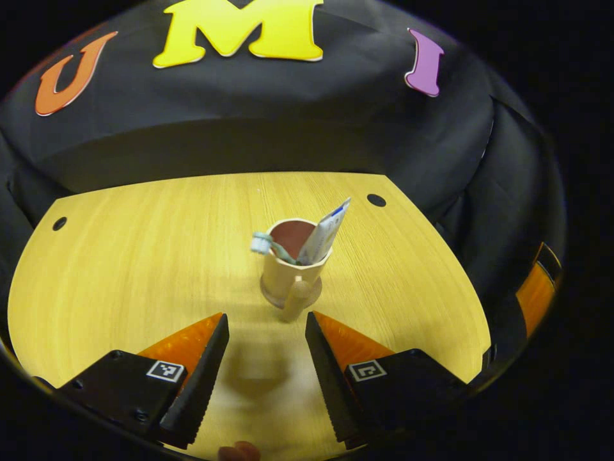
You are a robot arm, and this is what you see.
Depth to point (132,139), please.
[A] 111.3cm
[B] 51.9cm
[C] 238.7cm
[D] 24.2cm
[D]
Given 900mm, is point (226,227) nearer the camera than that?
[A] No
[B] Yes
[B]
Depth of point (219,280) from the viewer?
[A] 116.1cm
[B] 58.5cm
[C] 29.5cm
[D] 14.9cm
[C]
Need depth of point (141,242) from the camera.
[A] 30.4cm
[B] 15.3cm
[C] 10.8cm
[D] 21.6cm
[A]
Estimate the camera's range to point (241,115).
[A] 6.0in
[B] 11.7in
[B]
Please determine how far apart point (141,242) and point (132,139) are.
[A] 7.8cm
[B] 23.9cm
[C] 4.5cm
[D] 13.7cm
[B]
